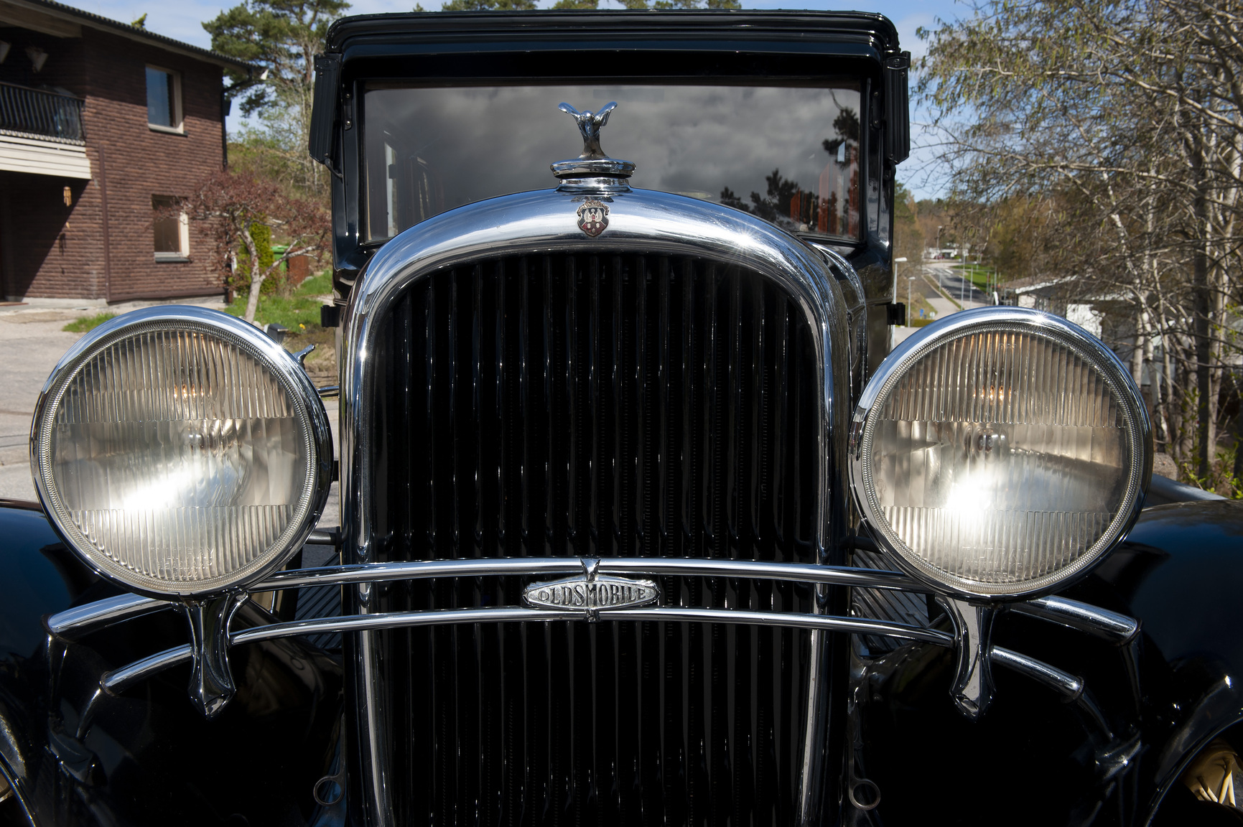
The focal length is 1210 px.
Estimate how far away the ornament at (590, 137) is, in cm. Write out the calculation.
Edge pixels: (551, 166), (635, 166)
Actual size ≈ 9.4 cm
Size in pixels = 635 - 551 = 84 px
Depth = focal length · actual size / size in pixels = 1210 · 9.4 / 84 = 135.4 cm
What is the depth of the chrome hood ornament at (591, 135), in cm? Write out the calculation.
Edge pixels: (550, 166), (635, 166)
Actual size ≈ 9.4 cm
Size in pixels = 635 - 550 = 85 px
Depth = focal length · actual size / size in pixels = 1210 · 9.4 / 85 = 133.8 cm
